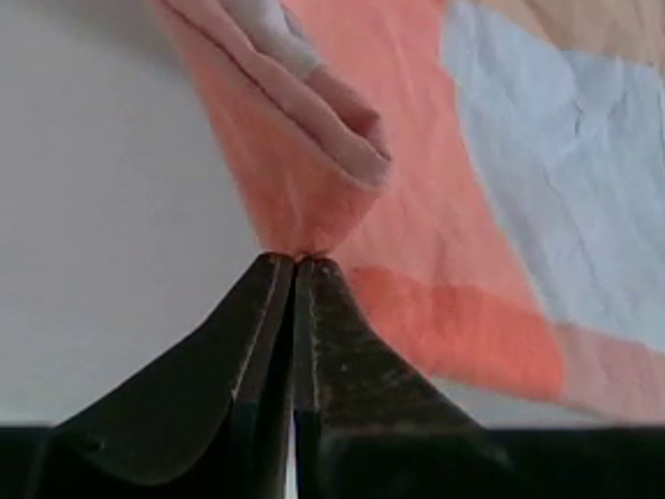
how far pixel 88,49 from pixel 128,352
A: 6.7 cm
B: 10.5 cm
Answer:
B
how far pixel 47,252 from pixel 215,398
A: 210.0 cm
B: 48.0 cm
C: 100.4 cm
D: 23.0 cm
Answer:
D
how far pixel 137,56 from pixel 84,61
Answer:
1.9 cm
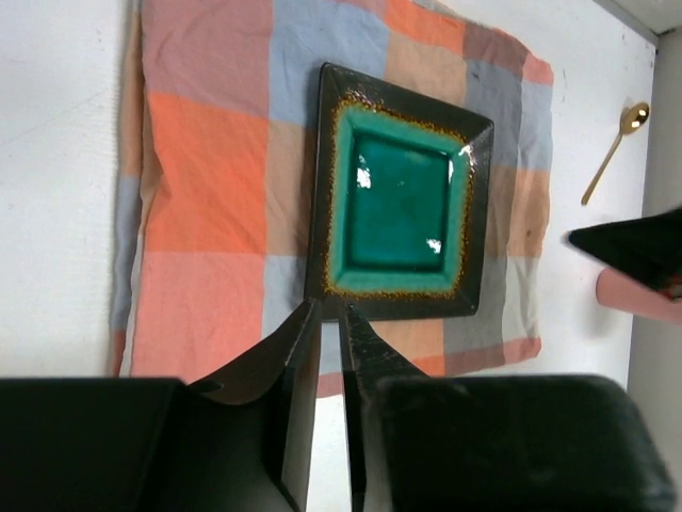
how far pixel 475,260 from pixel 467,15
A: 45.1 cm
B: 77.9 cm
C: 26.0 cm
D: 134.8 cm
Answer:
C
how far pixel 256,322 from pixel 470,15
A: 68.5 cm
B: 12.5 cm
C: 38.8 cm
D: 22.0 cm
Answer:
C
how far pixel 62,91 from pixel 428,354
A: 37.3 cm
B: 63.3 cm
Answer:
A
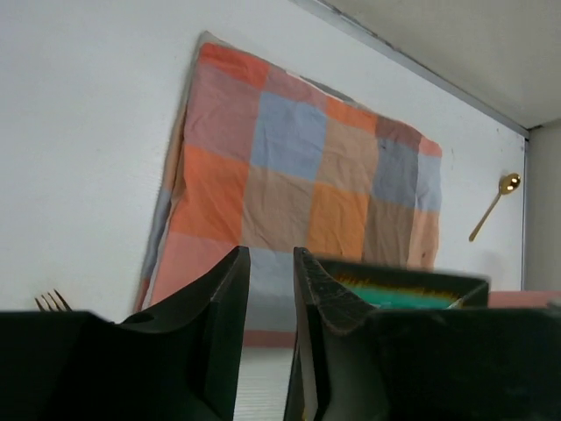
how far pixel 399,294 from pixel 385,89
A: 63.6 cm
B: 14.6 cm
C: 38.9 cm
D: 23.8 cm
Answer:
C
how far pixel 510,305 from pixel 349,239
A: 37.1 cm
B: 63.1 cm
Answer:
A
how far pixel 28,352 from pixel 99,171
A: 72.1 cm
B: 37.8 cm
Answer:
B
